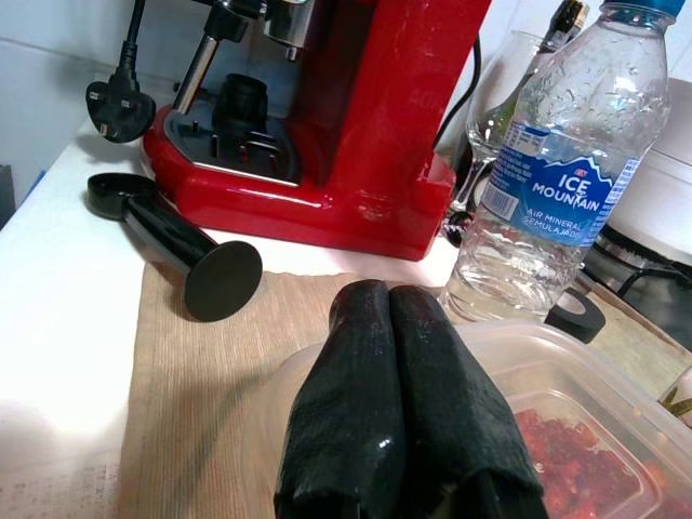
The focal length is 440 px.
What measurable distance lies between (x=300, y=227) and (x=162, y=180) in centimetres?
10.4

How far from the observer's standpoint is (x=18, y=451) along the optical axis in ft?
0.508

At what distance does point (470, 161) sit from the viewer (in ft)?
1.606

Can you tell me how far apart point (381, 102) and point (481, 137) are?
0.202 meters

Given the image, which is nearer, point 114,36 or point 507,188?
point 507,188

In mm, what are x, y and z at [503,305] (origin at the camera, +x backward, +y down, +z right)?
(-247, 24, 86)

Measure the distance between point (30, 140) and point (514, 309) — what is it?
1.629 feet

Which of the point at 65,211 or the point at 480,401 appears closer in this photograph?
the point at 480,401

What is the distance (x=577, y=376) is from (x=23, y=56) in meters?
0.532

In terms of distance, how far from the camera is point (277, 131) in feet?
1.431

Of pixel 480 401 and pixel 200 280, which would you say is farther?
pixel 200 280

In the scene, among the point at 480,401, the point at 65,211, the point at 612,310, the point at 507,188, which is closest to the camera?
the point at 480,401

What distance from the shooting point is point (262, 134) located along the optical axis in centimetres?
41.3

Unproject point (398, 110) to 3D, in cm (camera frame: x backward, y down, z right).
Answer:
(-31.1, -10.7, 3.4)

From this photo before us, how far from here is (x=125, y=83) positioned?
31.6 cm

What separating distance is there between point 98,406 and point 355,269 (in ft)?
0.655

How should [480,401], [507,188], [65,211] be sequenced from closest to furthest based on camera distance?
1. [480,401]
2. [507,188]
3. [65,211]

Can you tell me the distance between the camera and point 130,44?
31.2 centimetres

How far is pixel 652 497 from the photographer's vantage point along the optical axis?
0.171 metres

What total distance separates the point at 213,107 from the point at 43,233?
0.220m

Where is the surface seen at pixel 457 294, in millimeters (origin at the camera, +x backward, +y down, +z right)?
(-263, 20, 64)

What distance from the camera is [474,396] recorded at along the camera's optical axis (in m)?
0.061

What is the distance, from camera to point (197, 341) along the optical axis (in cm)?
22.2
